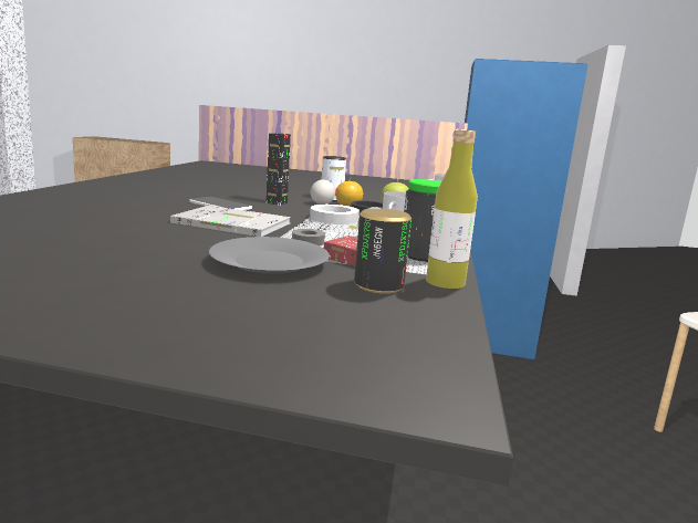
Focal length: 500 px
Question: Depth to the can @ <382, 250>, please.
Answer: approximately 27.5in

Question: is pixel <478, 234> closer than 60in to the camera
Answer: nope

Question: For this image, determine the depth of pixel <366, 168>.
Answer: approximately 79.9in

Question: Looking at this photo, what's the depth of pixel <434, 274>?
Answer: approximately 30.2in

Question: How much distance separates the camera from the box @ <278, 168>?
Answer: approximately 50.0in

Question: How far off is the plate @ <269, 254> from whoever took this picture?
Answer: approximately 33.2in

